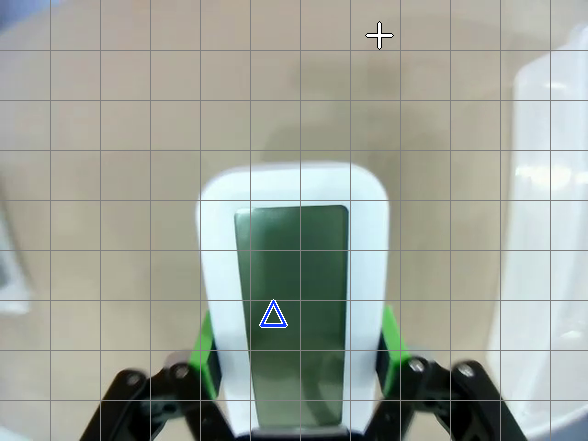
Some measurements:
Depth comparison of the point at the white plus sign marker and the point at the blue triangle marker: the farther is the point at the white plus sign marker.
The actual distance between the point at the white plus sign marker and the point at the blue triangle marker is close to 22 cm.
